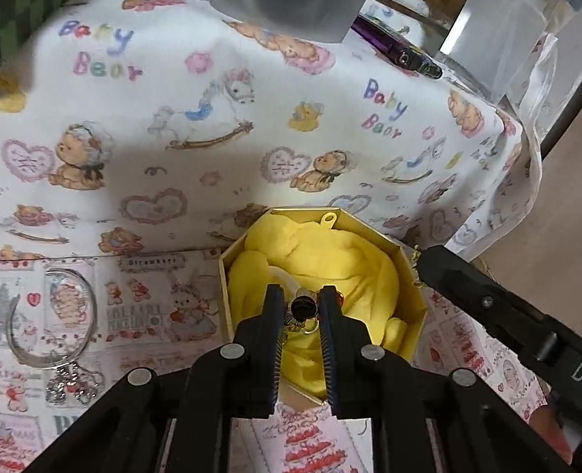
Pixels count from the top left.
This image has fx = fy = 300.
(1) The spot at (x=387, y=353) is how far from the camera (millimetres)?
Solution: 75 millimeters
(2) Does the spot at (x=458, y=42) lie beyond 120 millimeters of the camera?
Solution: yes
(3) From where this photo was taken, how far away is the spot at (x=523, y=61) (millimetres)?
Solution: 166 millimeters
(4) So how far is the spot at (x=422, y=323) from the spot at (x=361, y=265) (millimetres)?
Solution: 58 millimeters
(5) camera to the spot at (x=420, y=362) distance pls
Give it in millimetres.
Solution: 194 millimeters
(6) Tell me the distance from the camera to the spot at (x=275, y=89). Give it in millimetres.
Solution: 114 millimeters
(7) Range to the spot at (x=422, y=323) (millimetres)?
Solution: 162 millimeters
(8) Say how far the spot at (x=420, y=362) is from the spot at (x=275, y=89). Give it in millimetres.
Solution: 201 millimeters
